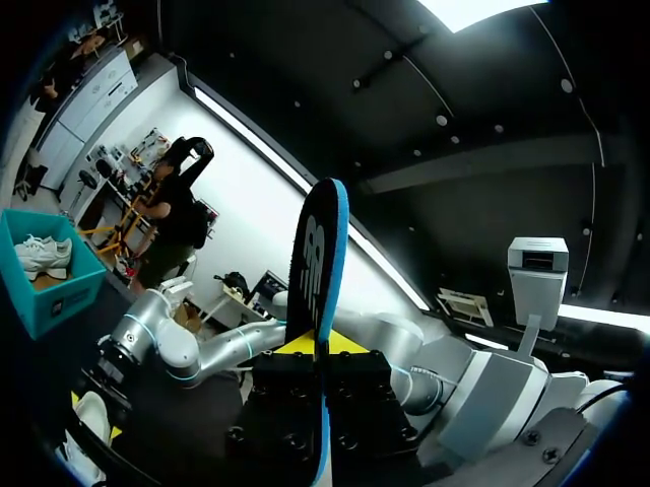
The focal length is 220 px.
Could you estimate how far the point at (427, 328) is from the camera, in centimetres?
435.8
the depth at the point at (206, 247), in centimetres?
268.6
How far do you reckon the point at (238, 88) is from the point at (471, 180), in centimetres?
338.7
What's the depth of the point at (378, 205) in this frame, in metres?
3.451
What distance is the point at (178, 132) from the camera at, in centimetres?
237.0
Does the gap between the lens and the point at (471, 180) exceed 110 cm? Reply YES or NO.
YES
